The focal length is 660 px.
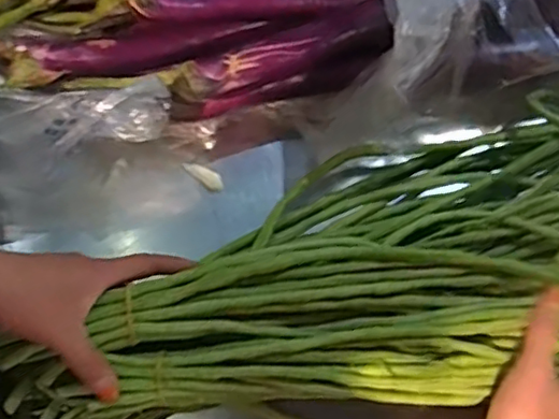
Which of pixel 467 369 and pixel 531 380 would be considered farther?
pixel 467 369

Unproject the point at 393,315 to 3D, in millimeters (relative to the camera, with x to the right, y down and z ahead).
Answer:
(76, 71, 441)

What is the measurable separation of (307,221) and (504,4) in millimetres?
213

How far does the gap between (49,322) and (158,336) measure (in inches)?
2.67

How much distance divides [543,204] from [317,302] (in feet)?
0.616

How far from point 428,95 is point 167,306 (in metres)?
0.256

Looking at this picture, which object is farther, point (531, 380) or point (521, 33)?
point (521, 33)

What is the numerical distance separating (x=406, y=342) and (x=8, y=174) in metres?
0.323

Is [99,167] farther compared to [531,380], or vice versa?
[99,167]

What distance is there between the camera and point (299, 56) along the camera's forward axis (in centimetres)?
49.7

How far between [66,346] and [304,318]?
0.496 ft

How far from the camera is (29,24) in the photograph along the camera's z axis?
1.745ft

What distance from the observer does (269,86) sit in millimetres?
524

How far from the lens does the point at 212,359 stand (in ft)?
1.366

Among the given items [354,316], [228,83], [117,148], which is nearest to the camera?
[354,316]

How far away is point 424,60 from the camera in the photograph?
46.8 centimetres

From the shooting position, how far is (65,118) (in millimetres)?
449

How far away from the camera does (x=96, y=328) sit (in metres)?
0.415

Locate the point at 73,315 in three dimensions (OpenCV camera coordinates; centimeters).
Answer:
(-12.7, 6.6, 40.2)

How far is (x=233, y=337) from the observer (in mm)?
427

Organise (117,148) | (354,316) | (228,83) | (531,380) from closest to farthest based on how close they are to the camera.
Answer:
(531,380) < (354,316) < (228,83) < (117,148)

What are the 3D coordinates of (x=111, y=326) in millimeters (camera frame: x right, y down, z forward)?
(-108, 75, 416)

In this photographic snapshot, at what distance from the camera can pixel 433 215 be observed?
488 mm
